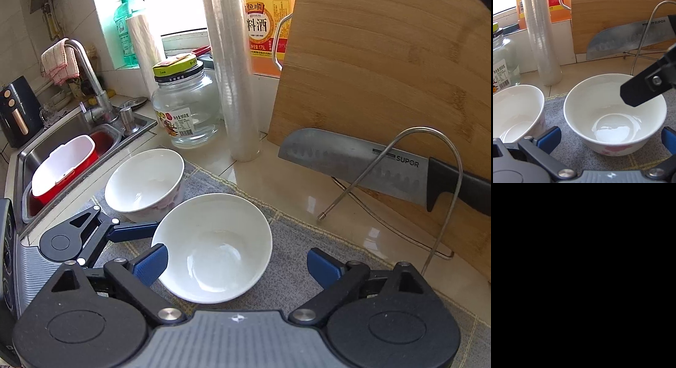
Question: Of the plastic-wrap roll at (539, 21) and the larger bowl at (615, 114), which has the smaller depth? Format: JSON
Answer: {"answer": "larger bowl"}

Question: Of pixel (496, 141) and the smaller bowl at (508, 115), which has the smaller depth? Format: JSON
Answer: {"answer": "pixel (496, 141)"}

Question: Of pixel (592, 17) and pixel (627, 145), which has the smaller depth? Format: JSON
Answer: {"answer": "pixel (627, 145)"}

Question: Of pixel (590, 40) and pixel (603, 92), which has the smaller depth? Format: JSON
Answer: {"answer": "pixel (603, 92)"}

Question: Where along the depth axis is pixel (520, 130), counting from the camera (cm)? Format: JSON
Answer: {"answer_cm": 20.8}

